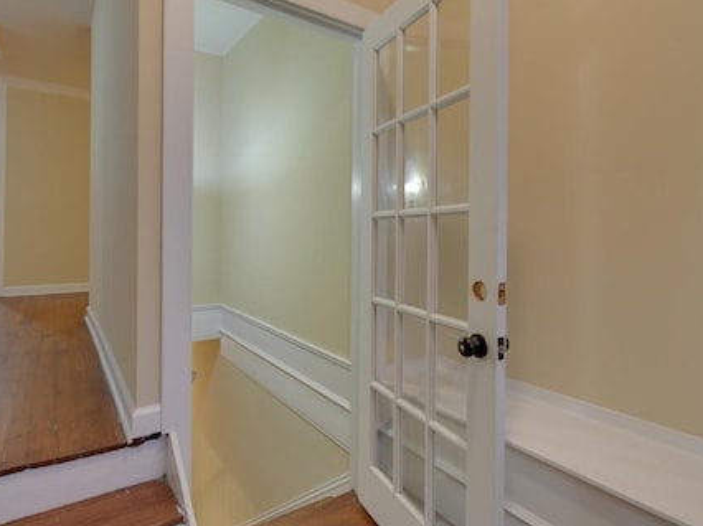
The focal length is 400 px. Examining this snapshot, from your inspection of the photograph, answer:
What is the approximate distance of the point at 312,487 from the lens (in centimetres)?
250

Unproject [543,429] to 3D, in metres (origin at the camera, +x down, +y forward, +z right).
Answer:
(0.54, 1.43, 0.63)

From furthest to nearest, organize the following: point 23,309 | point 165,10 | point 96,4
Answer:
point 23,309, point 96,4, point 165,10

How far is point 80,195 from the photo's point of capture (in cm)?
412

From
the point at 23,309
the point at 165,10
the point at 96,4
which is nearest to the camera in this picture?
the point at 165,10

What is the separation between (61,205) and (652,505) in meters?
4.99

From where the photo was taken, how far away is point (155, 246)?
1.23 metres

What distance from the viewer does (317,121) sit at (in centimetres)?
239

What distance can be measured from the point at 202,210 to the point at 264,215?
101 centimetres

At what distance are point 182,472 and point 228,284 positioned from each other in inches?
97.9

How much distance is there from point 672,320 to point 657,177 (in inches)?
18.0

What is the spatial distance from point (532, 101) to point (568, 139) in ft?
0.75

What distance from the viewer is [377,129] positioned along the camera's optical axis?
1.59 meters

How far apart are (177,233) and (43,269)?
12.7 feet

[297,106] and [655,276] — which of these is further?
[297,106]

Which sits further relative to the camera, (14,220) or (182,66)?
(14,220)

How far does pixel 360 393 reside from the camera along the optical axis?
179 centimetres

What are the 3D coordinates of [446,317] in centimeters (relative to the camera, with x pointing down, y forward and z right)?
(17, 133, 29)

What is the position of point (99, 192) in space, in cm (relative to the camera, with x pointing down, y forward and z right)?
(-42, 223, -148)

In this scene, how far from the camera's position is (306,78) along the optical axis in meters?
2.48

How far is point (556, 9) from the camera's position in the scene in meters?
1.55

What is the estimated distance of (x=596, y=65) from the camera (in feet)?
4.78

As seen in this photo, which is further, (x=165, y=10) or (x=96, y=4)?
(x=96, y=4)
